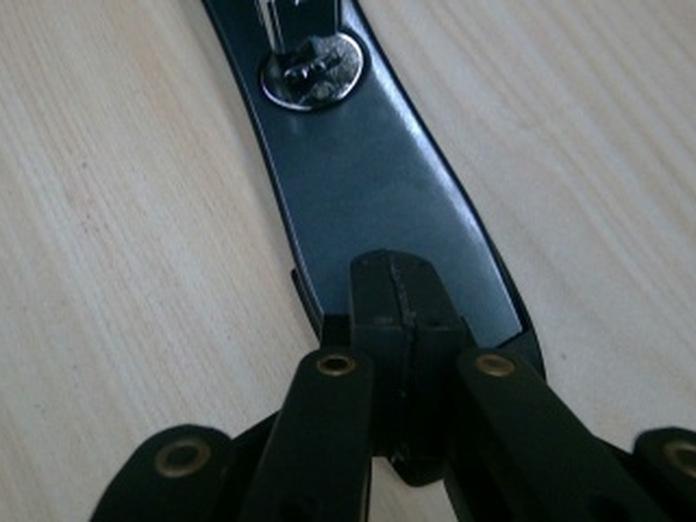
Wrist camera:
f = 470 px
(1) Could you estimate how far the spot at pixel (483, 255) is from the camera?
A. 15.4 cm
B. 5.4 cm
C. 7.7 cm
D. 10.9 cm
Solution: D
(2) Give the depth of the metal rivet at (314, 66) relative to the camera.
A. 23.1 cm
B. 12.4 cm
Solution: B
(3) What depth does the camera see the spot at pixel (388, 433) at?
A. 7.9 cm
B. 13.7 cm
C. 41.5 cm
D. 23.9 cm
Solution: A
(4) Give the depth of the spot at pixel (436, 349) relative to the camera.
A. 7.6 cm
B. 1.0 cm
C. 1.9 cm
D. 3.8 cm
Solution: A
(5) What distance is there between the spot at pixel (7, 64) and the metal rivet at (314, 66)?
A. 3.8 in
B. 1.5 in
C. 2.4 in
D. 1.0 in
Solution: A
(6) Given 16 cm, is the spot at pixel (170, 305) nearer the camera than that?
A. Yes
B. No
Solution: A
